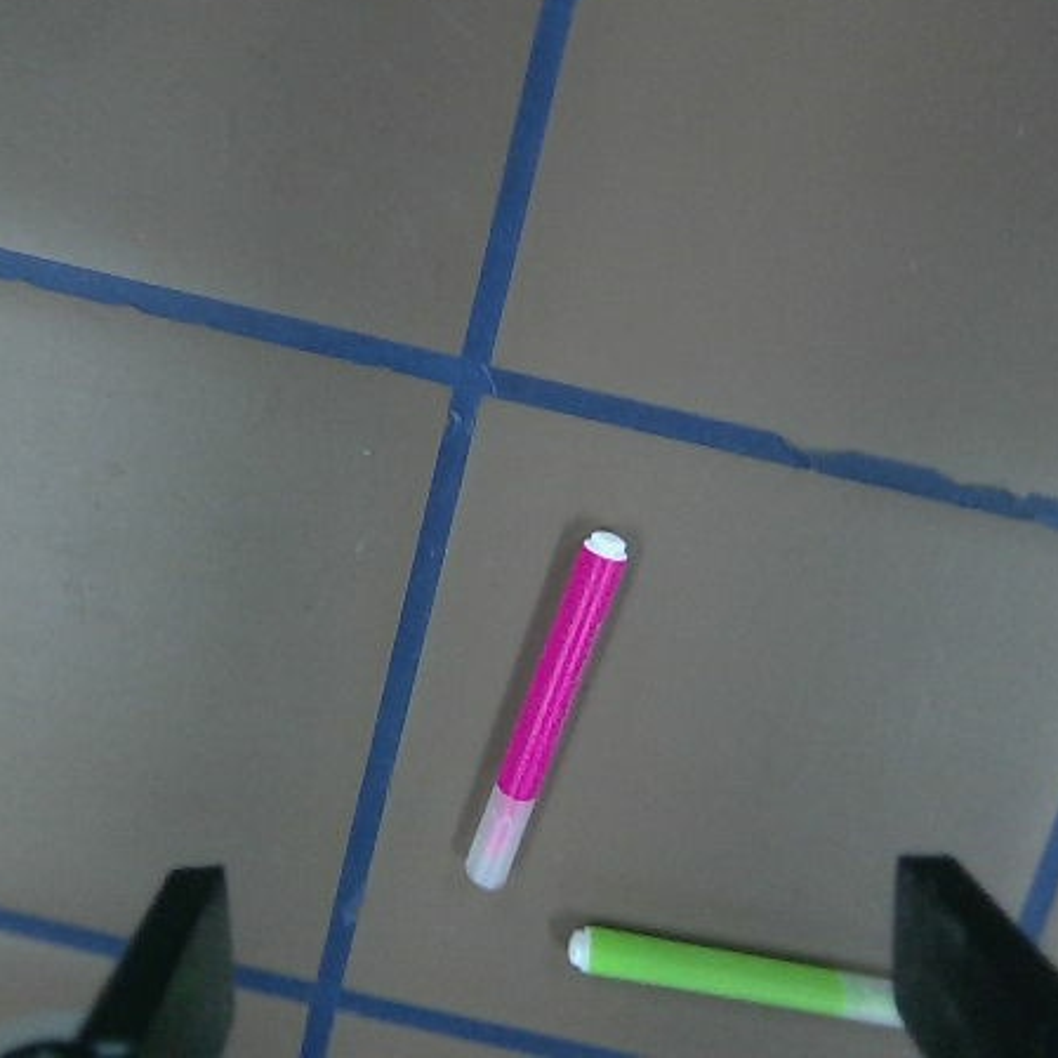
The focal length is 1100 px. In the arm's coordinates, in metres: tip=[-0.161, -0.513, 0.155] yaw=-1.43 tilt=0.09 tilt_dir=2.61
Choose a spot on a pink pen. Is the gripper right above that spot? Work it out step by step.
Pink pen: pixel (592, 587)
Spot straight below the gripper: (546, 566)
Offset right in the image ≈ 0.014 m
Offset up in the image ≈ -0.006 m
Image right, in the arm's axes = (cos(yaw), sin(yaw)) = (cos(-1.43), sin(-1.43)) = (0.140, -0.990)
Image up, in the arm's axes = (-sin(yaw), cos(yaw)) = (0.990, 0.140)
Move = offset right · image right + offset up · image up = 0.014 · (0.140, -0.990) + (-0.006) · (0.990, 0.140) = (-0.004, -0.015) m
New position = tip + move = (-0.161, -0.513) + (-0.004, -0.015) = (-0.165, -0.528) m
Distance to move = √((-0.004)² + (-0.015)²) = 0.016 m
Lined up (within 0.02 m)? 0.016 < 0.02, so yes
